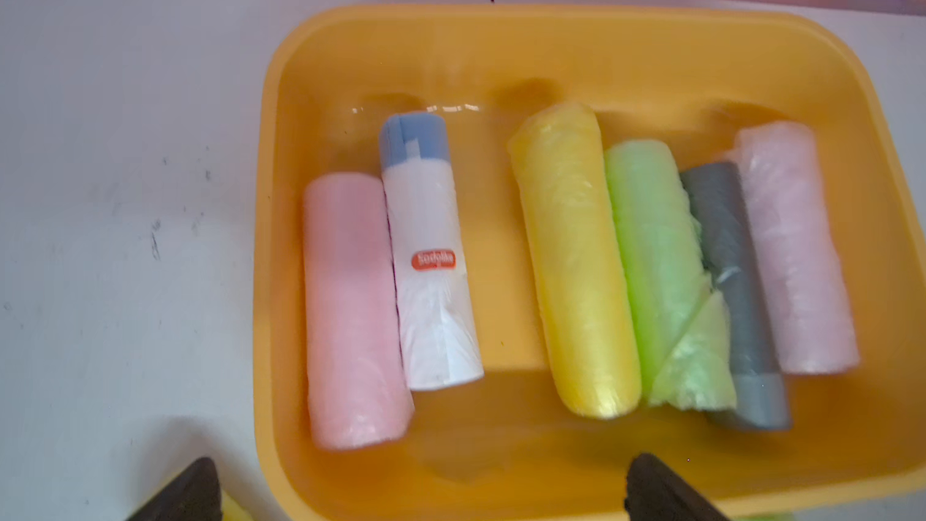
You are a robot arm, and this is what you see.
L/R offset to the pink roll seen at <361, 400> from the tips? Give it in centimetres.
left by 3 cm
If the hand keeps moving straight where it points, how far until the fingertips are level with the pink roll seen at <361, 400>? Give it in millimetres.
approx. 87 mm
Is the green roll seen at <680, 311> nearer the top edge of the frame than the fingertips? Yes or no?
yes
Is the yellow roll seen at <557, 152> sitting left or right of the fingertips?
right
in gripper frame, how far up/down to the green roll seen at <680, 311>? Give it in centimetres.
down by 4 cm
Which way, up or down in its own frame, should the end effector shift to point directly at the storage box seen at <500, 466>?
down
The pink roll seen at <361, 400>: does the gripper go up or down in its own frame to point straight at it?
down
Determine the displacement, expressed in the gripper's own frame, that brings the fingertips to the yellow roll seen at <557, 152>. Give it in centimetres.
right by 8 cm, up by 3 cm and forward by 17 cm
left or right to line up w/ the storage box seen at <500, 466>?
right
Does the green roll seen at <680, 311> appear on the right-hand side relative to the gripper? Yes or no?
yes
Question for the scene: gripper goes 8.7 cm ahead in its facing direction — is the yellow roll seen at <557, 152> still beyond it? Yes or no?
yes
